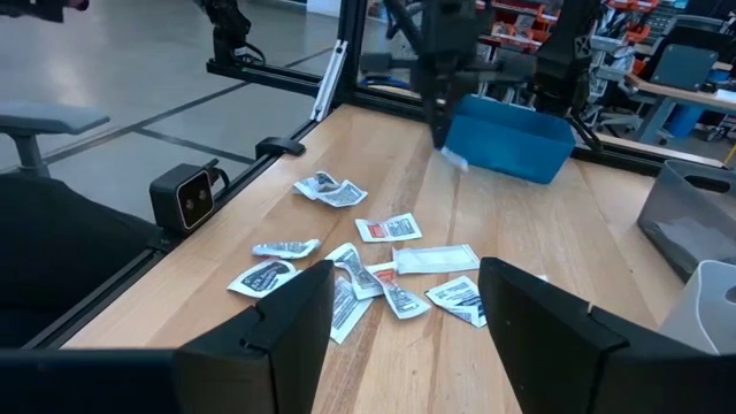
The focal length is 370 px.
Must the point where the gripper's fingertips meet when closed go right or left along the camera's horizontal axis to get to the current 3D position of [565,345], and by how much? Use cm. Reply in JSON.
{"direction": "right", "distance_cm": 2.4}

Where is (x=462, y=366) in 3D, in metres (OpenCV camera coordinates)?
(0.064, 0.112, 0.261)

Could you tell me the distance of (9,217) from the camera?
1.814ft

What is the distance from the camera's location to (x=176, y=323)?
0.839 ft

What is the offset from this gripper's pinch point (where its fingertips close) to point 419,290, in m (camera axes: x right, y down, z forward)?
(0.030, 0.053, 0.209)

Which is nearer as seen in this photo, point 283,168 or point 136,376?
point 136,376

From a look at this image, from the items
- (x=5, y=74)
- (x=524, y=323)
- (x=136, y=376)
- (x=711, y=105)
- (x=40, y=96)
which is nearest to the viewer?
(x=136, y=376)

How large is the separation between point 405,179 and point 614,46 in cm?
176.6

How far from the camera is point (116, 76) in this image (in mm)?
2673

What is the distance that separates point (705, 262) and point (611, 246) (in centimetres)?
15.4

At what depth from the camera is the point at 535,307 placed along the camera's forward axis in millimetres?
76

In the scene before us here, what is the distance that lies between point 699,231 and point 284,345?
0.461 meters

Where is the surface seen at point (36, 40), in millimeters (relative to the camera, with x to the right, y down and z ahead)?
(-2757, -1361, 3055)

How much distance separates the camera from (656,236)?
17.07 inches

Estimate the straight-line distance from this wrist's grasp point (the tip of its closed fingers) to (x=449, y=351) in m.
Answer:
0.189

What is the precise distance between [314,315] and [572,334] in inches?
2.00

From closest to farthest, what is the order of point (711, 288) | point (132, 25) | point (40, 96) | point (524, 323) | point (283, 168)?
point (524, 323), point (711, 288), point (283, 168), point (40, 96), point (132, 25)

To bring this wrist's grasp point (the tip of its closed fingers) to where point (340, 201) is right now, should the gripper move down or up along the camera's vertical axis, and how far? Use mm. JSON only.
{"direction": "up", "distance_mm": 24}

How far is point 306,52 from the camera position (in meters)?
3.349

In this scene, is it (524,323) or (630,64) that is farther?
(630,64)

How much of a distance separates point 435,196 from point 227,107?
7.998ft

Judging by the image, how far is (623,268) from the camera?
0.390 metres

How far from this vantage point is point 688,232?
0.387 m

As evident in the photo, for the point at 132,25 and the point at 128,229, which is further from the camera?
the point at 132,25

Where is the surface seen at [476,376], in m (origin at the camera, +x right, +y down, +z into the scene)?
(0.072, 0.117, 0.256)

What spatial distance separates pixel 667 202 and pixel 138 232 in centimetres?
71.9

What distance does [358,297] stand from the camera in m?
0.295
